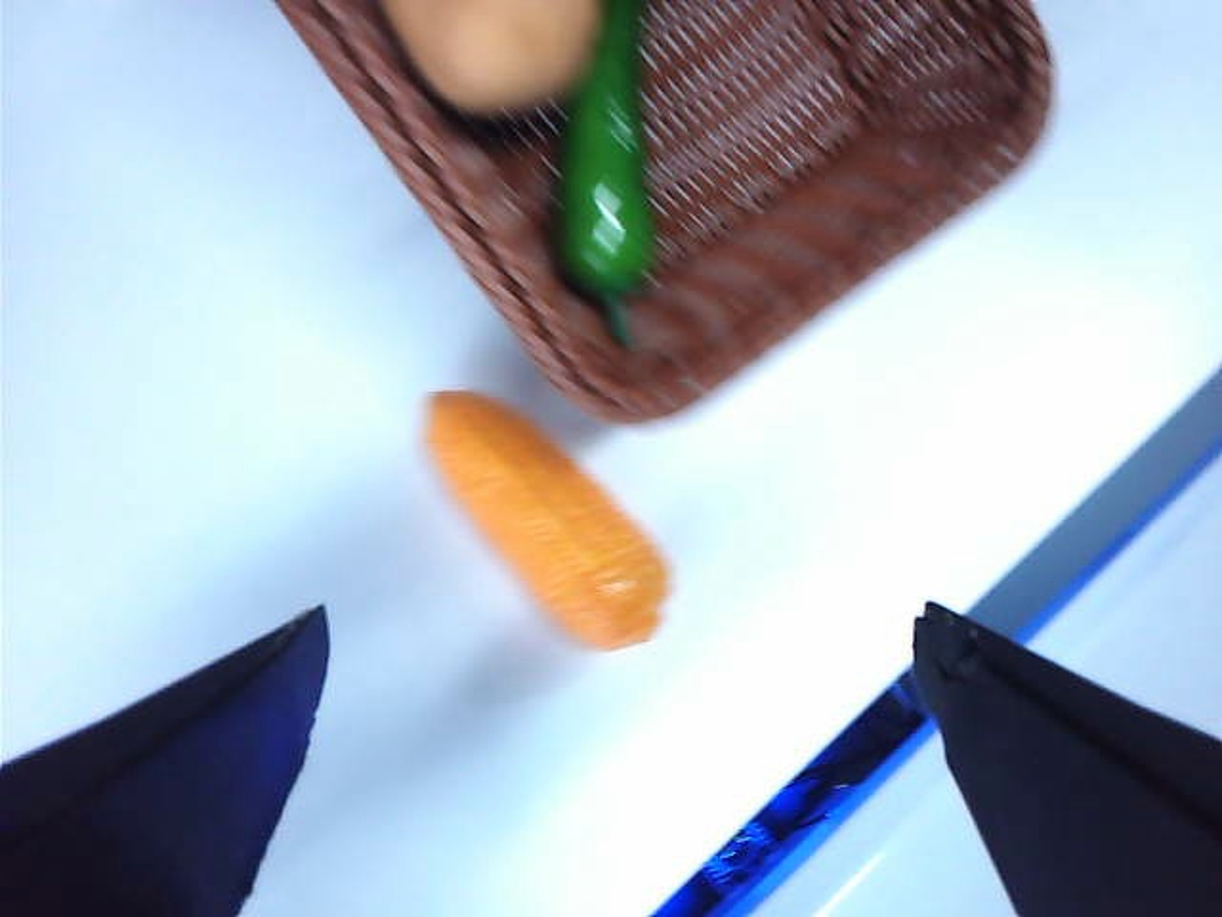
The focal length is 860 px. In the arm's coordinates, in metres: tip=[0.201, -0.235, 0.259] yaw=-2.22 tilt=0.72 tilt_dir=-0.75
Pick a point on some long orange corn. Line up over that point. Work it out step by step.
Long orange corn: at (554, 524)
Going straight down, the gripper lands at: (574, 728)
Offset right in the image ≈ -0.011 m
Offset up in the image ≈ 0.069 m
Image right, in the arm's axes = (cos(yaw), sin(yaw)) = (cos(-2.22), sin(-2.22)) = (-0.605, -0.797)
Image up, in the arm's axes = (-sin(yaw), cos(yaw)) = (0.797, -0.605)
Move = offset right * image right + offset up * image up = -0.011 * (-0.605, -0.797) + 0.069 * (0.797, -0.605) = (0.062, -0.033) m
Target = tip + move = (0.201, -0.235) + (0.062, -0.033) = (0.263, -0.268) m
Length of the move = sqrt(0.062^2 + (-0.033)^2) = 0.070 m
Lined up to begin with (within 0.02 m)? 0.070 >= 0.02, so no
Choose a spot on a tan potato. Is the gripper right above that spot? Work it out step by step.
Tan potato: at (489, 56)
Going straight down, the gripper lands at: (574, 728)
Offset right in the image ≈ -0.037 m
Offset up in the image ≈ 0.204 m
Image right, in the arm's axes = (cos(yaw), sin(yaw)) = (cos(-2.22), sin(-2.22)) = (-0.605, -0.797)
Image up, in the arm's axes = (-sin(yaw), cos(yaw)) = (0.797, -0.605)
Move = offset right * image right + offset up * image up = -0.037 * (-0.605, -0.797) + 0.204 * (0.797, -0.605) = (0.185, -0.094) m
Target = tip + move = (0.201, -0.235) + (0.185, -0.094) = (0.386, -0.329) m
Length of the move = sqrt(0.185^2 + (-0.094)^2) = 0.208 m
Lined up (within 0.02 m)? 0.208 >= 0.02, so no
